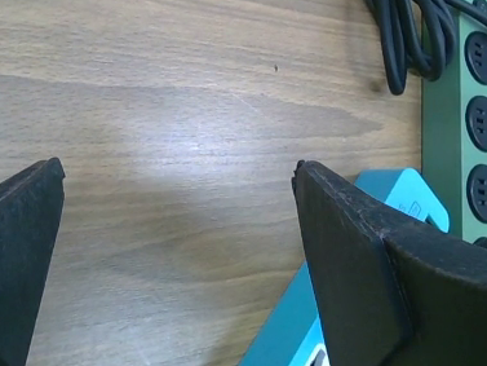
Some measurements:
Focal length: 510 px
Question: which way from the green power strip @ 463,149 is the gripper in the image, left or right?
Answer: Left

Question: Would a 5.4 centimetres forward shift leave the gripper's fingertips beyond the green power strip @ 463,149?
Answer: No

